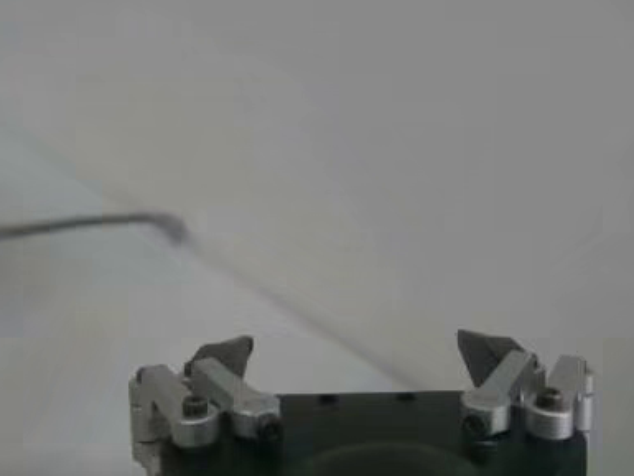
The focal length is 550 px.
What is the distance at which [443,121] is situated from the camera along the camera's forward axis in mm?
426

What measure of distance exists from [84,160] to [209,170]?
0.560ft

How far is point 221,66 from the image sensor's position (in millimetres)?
520

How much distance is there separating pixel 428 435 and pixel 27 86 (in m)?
0.686

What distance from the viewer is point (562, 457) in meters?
0.136

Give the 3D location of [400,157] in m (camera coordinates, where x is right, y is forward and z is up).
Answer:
(0.071, 0.456, 0.068)

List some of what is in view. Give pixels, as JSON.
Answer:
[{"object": "thin cable", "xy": [43, 226]}]

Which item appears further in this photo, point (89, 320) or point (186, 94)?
point (186, 94)

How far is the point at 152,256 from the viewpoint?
1.779 feet

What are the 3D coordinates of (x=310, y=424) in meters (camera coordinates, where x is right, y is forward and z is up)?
(-0.002, 0.151, -0.051)

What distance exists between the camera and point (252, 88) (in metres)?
0.511

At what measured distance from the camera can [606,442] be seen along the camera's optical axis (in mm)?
443

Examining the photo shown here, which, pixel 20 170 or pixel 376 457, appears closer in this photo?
pixel 376 457

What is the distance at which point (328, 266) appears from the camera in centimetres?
53.2

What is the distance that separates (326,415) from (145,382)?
59 millimetres

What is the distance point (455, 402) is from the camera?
160 millimetres

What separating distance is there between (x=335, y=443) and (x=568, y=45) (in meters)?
0.336

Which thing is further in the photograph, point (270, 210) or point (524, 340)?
point (270, 210)
